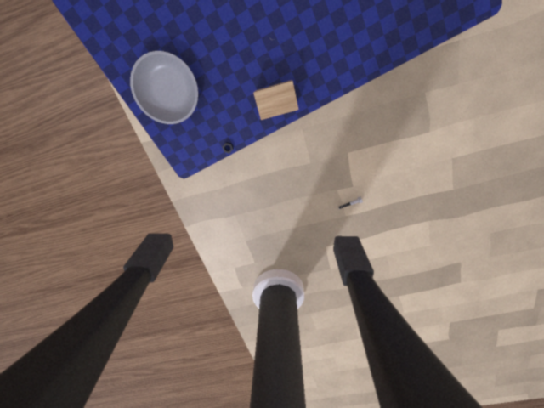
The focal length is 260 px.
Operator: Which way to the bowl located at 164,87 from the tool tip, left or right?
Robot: left
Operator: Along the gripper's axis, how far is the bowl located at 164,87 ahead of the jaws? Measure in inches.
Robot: 10.3 in
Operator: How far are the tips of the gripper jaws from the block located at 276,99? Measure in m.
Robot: 0.230 m
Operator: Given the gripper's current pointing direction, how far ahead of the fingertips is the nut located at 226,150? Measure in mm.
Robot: 258 mm
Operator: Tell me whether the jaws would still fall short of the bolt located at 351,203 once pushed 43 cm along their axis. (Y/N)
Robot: N
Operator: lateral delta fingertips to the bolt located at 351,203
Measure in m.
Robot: right by 0.118 m
